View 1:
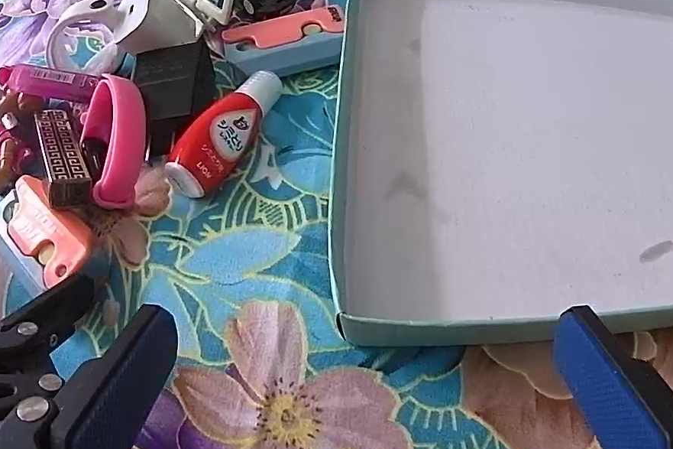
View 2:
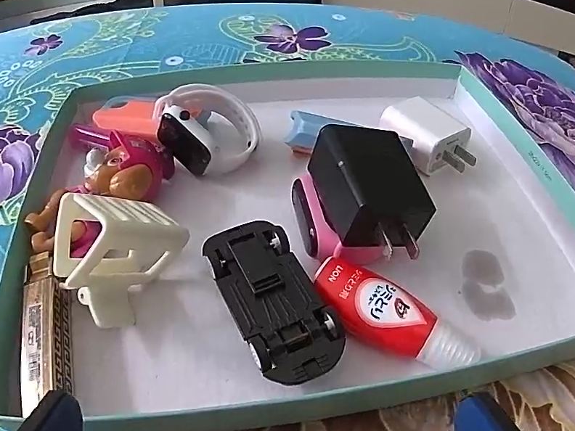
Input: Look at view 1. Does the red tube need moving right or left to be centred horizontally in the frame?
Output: right
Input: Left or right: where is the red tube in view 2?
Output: right
